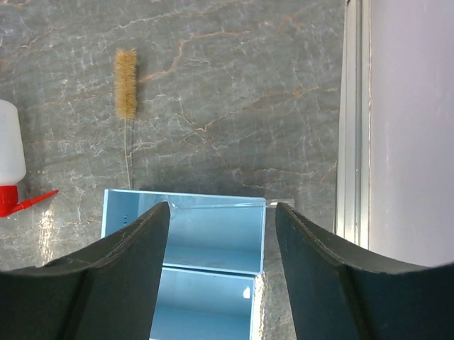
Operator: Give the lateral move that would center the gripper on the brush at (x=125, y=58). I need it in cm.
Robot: 12.6 centimeters left
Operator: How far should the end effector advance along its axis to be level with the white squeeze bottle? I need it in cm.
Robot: 14.8 centimeters
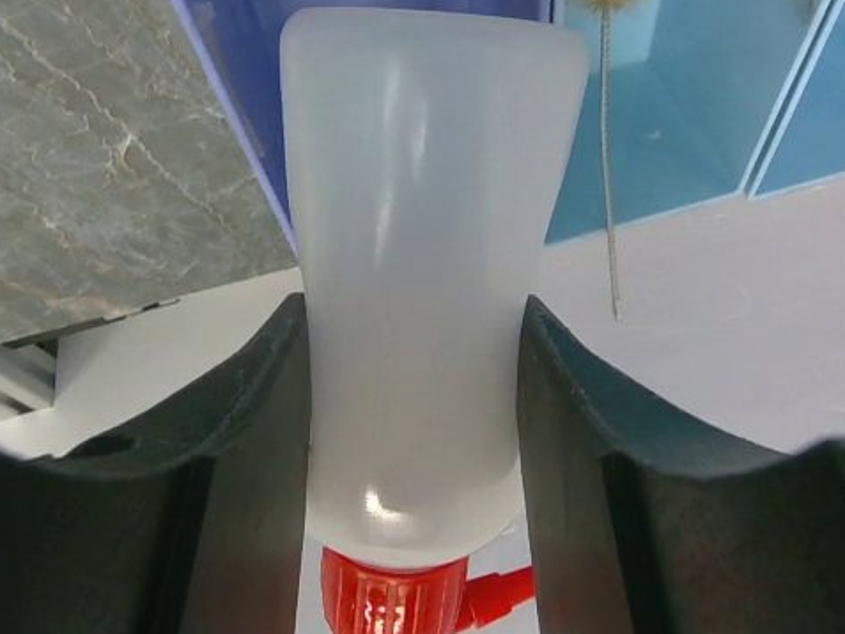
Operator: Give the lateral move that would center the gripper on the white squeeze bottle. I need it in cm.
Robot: 0.3 centimeters right
